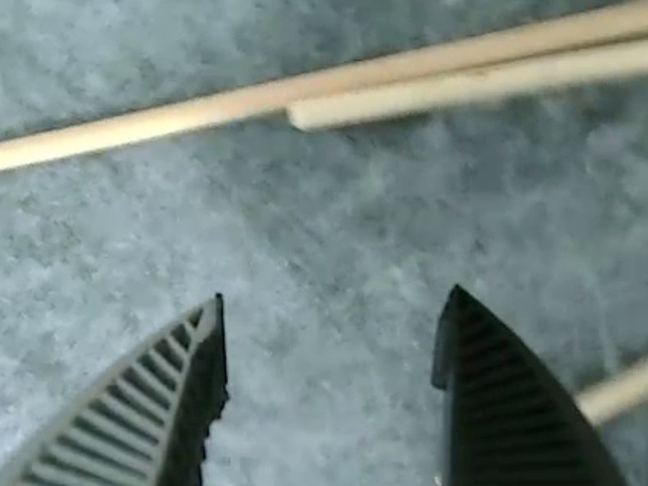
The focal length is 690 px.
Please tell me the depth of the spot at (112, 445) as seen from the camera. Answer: 9 cm
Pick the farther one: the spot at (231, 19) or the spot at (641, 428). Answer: the spot at (641, 428)
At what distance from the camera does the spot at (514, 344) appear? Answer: 12 cm
